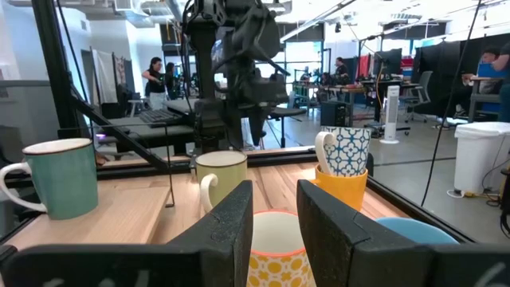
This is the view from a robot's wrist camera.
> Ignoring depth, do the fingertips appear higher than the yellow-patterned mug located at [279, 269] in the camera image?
Yes.
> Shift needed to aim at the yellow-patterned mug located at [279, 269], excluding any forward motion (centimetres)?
Correction is 1.3 centimetres to the right and 13.4 centimetres down.
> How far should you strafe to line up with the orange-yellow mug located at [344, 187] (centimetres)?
For the orange-yellow mug located at [344, 187]: 14.6 centimetres to the right.
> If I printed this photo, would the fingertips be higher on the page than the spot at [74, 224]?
Yes.
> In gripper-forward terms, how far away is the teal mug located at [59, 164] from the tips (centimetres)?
28.0 centimetres along the approach axis.
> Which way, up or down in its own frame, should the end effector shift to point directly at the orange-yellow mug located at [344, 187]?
In the gripper frame, pointing straight at the orange-yellow mug located at [344, 187] requires the gripper to move down.
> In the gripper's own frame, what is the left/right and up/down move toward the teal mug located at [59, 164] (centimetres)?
Aligning the claw with the teal mug located at [59, 164] in the gripper's frame takes 32.6 centimetres to the left and 11.9 centimetres down.
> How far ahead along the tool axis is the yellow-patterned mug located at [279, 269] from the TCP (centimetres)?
Approx. 8.4 centimetres.
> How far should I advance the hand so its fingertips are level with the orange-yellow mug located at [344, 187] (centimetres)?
Approximately 29.4 centimetres.
